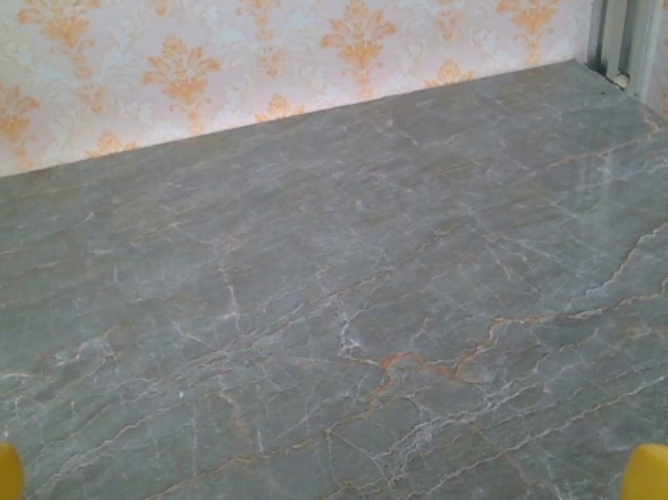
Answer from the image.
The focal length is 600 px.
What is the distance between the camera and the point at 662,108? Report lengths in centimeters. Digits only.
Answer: 46.6
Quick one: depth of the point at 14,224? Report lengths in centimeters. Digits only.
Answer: 37.9
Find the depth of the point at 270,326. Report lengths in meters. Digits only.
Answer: 0.269
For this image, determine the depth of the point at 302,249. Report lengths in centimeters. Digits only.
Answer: 31.3
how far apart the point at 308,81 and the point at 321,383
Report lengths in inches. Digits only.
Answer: 12.1
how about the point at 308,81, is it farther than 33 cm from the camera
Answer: yes
